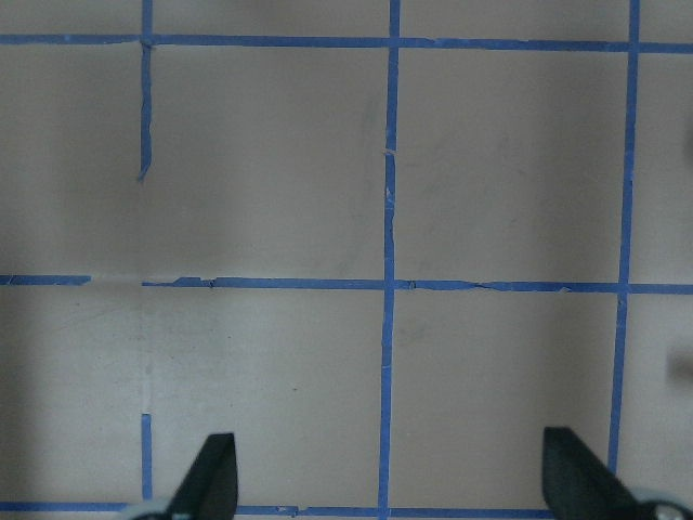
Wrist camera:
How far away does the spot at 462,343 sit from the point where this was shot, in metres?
0.514m.
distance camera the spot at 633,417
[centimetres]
52.1cm.
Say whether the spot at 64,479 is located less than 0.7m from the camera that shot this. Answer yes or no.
Yes.
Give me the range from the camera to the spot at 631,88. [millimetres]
497mm.
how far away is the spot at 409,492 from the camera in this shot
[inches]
20.7in.
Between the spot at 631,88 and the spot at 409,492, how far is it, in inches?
18.5in.
